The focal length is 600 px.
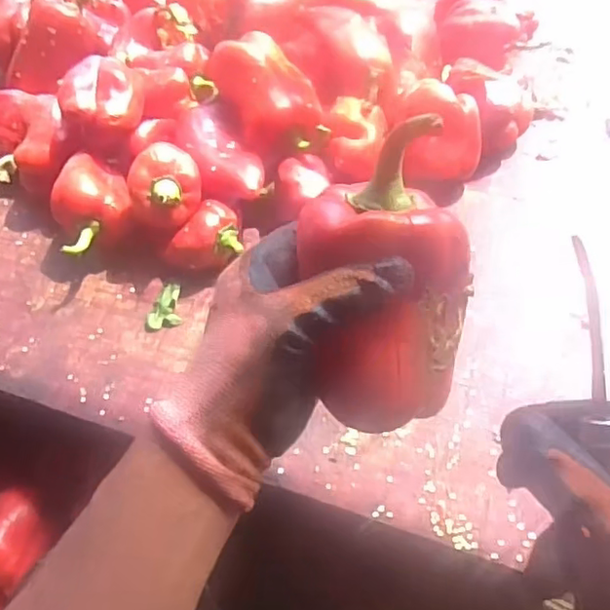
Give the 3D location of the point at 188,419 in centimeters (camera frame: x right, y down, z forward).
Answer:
(-5.3, 5.2, 27.2)

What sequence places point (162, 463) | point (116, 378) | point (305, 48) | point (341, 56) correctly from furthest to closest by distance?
point (305, 48) → point (341, 56) → point (116, 378) → point (162, 463)

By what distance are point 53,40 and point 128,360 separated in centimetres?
43.5

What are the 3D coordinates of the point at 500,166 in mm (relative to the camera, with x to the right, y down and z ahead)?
(207, -147, 637)

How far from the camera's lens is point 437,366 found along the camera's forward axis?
31.1 centimetres

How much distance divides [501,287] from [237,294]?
0.329 m

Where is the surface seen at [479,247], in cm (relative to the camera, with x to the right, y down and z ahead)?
(16.8, -5.6, 57.7)

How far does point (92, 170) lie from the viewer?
23.31 inches

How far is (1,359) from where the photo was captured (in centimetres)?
56.2

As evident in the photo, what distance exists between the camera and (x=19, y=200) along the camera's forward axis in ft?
2.236

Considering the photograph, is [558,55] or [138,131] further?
[558,55]

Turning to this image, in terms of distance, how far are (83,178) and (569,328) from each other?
1.526 feet

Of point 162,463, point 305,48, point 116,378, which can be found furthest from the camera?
point 305,48

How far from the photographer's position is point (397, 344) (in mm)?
296

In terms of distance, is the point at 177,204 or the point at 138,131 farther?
the point at 138,131

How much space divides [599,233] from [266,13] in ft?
1.329

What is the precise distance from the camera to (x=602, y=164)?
2.041ft

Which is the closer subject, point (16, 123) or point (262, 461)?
point (262, 461)

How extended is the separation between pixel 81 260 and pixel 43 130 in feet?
0.485

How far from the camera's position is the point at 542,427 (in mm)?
243

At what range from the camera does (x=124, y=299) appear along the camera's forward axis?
586mm

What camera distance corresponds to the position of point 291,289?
28.0 centimetres

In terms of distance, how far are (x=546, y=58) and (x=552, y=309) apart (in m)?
0.370
